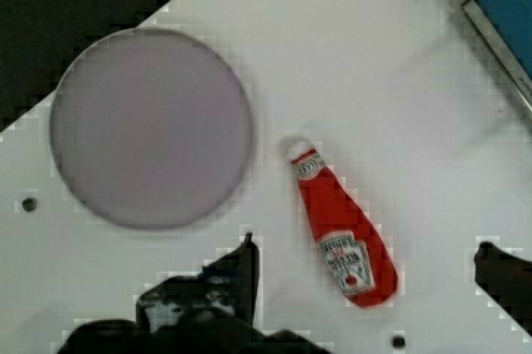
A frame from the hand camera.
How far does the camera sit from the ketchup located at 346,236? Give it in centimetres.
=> 50.3 cm
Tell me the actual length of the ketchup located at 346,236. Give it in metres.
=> 0.199 m
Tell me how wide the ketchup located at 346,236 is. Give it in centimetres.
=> 5.9 cm
